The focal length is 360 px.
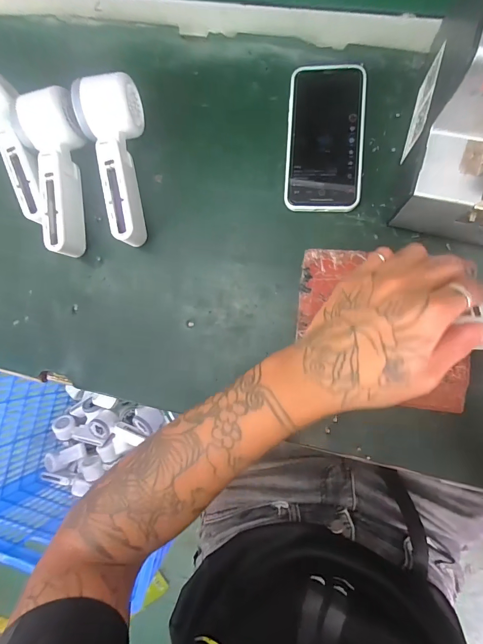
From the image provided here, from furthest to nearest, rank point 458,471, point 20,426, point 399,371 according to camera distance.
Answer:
point 20,426
point 458,471
point 399,371

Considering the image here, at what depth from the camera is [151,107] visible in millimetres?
390

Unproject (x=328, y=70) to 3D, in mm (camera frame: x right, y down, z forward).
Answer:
(88, -254, 362)

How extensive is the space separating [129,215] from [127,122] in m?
0.096

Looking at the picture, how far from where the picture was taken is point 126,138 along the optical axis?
37.3 centimetres

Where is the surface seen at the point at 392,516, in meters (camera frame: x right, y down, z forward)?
(0.188, 0.242, 0.445)

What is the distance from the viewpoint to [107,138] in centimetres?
35.4

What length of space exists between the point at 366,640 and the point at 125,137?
510mm

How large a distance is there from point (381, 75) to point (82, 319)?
0.398 meters

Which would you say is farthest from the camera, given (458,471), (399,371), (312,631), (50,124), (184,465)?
(458,471)

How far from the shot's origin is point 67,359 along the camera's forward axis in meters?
0.391

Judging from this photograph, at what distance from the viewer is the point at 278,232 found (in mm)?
368

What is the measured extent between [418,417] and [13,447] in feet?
3.090

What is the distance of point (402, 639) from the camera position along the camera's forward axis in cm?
30.6

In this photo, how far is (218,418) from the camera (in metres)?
0.263

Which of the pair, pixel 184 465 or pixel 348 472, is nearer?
pixel 184 465

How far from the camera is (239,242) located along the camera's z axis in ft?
1.214

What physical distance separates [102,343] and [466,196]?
362 millimetres

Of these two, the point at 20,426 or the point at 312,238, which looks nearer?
the point at 312,238

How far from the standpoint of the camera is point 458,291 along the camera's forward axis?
238mm

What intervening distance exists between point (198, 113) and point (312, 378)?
314mm

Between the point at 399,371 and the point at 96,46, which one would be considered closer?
the point at 399,371

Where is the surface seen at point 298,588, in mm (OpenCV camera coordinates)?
(52, 241, 324)
